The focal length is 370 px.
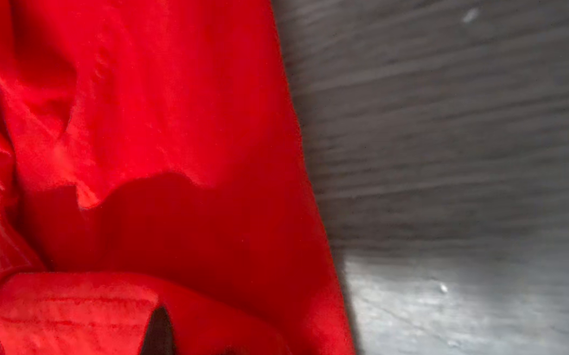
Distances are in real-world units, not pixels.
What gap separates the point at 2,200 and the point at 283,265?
117 mm

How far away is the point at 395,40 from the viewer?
0.274 feet

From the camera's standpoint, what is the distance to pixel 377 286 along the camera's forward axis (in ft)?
0.35

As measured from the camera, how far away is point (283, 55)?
0.09m

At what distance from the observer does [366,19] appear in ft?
0.27

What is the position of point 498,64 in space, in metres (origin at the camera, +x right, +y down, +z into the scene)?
(0.039, -0.021, 0.080)

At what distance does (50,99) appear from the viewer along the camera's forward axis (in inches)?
4.10

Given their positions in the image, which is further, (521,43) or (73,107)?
(73,107)

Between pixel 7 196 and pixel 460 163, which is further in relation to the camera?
pixel 7 196

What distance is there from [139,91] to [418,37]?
2.74 inches

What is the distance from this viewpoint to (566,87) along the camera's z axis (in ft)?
0.26

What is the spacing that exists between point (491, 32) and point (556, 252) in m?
0.04

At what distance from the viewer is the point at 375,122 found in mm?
91

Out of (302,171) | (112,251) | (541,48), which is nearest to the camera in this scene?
(541,48)

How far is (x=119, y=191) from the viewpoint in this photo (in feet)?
0.36

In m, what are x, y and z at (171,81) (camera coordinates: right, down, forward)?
(-0.031, -0.024, 0.093)

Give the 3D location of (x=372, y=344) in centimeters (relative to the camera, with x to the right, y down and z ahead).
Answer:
(2.2, 4.3, 11.4)

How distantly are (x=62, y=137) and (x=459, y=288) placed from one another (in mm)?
119

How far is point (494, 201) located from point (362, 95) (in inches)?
1.32

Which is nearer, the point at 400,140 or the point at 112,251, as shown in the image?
the point at 400,140

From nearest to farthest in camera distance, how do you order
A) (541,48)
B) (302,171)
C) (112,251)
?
(541,48) < (302,171) < (112,251)

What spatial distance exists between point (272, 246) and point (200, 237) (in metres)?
0.02

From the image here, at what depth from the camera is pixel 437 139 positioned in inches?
3.49
